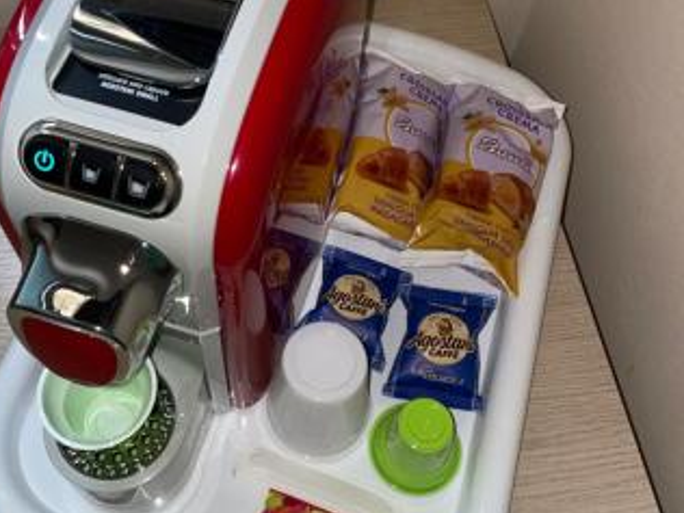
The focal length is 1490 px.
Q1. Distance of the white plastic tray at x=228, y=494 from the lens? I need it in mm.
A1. About 859 mm.

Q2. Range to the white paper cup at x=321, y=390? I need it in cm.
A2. The depth is 83.0 cm.

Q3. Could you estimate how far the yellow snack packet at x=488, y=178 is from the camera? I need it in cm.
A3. That's 93.2 cm.

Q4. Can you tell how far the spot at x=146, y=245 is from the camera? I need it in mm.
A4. I'd estimate 717 mm.

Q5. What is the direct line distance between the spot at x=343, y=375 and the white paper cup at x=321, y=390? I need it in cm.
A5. About 1.5 cm.

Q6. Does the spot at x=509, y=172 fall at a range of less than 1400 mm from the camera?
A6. yes

